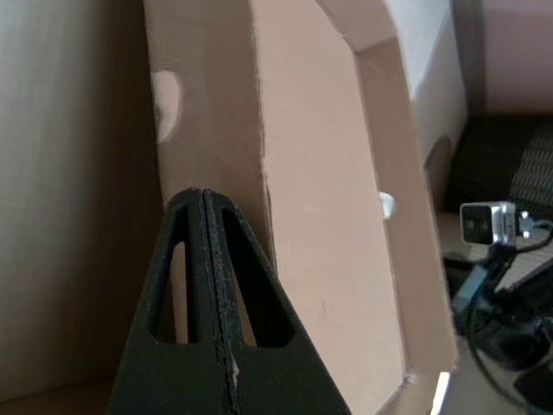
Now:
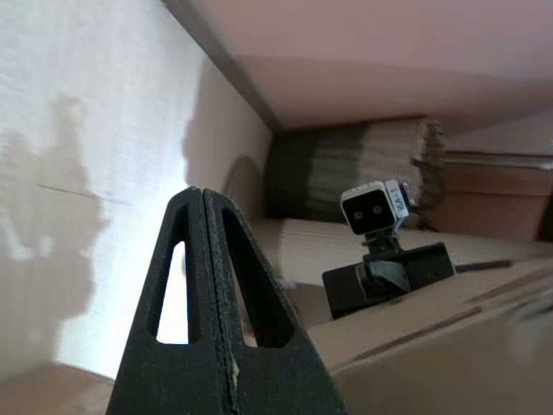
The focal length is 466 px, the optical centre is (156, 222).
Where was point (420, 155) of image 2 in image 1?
out of view
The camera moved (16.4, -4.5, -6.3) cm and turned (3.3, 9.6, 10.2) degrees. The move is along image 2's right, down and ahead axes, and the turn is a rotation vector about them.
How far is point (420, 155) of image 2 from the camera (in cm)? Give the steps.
Same point in image 1: out of view, so can't triangulate
Estimated depth ≈ 88.6 cm
